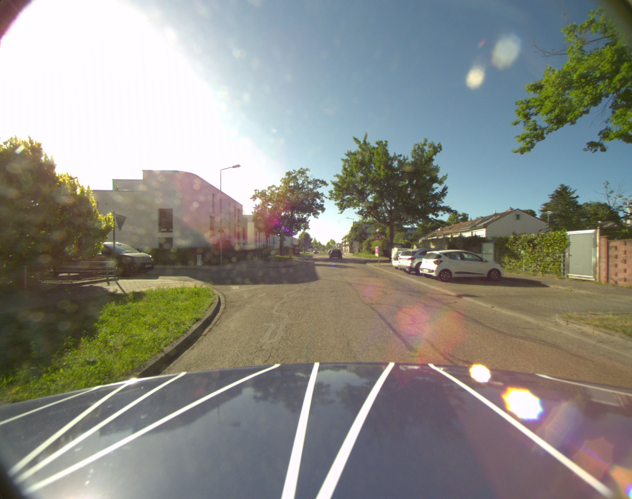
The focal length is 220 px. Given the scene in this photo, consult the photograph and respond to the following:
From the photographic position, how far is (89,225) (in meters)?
8.58

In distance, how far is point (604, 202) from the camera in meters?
15.5

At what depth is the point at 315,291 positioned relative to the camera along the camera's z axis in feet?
27.9

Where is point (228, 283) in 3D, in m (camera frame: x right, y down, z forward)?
(-4.21, 1.51, 10.49)

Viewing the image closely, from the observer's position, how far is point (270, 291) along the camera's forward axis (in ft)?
28.4

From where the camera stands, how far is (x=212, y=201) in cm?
2683

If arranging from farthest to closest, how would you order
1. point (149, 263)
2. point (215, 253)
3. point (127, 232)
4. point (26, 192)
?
point (127, 232) > point (215, 253) > point (149, 263) > point (26, 192)

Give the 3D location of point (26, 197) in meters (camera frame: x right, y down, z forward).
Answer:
(-8.92, -1.68, 6.82)

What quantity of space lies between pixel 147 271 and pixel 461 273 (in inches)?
648

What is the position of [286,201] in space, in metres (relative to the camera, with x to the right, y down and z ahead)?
(-5.58, -9.03, 40.00)

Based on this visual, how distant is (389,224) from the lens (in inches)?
921

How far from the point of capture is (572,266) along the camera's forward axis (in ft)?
32.4

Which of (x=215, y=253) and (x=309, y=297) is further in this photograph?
(x=215, y=253)

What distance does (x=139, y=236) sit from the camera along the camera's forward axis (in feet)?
71.3

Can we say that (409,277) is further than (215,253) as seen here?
No

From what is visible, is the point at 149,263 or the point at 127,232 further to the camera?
the point at 127,232

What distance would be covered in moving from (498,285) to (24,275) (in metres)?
18.9

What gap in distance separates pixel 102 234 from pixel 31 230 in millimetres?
2247

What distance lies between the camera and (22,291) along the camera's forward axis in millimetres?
6688

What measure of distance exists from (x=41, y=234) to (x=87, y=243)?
125 centimetres

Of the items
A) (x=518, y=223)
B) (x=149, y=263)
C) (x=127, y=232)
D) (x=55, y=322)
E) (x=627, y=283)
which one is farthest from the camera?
(x=518, y=223)

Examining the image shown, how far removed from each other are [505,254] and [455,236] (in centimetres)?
4389

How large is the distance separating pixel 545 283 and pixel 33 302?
19.8 m
